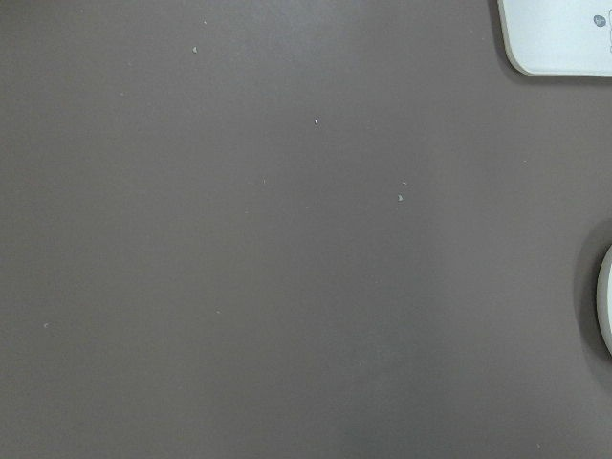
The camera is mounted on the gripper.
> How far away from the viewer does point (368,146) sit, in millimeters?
411mm
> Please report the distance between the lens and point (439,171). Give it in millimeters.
448mm
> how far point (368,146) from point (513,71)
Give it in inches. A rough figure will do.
9in
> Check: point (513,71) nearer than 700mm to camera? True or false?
true
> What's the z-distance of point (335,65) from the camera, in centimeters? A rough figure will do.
40cm
